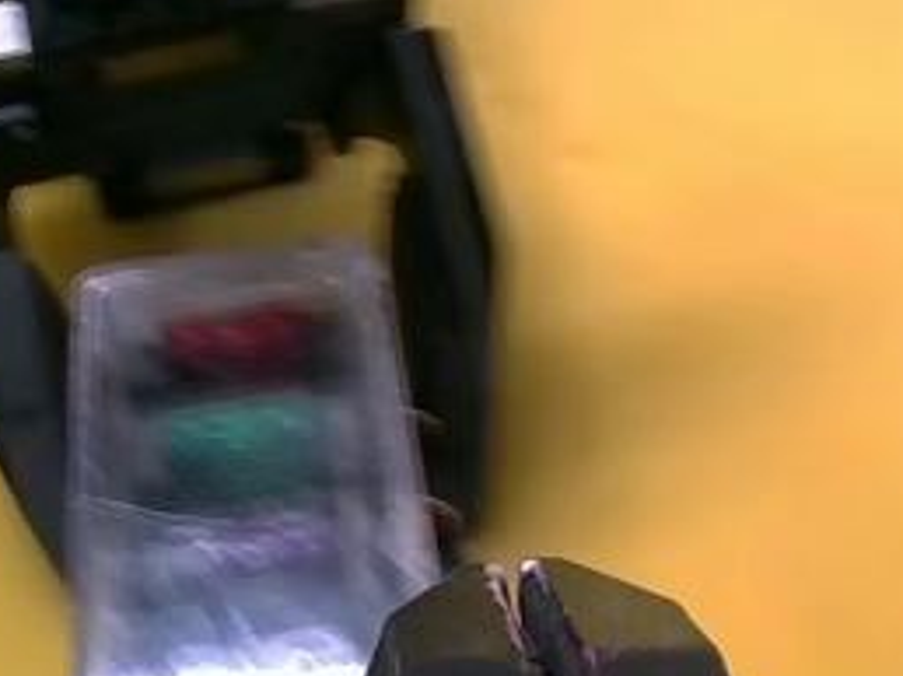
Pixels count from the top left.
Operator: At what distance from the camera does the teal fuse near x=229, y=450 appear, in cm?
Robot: 15.8
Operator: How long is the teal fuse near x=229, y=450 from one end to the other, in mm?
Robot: 18
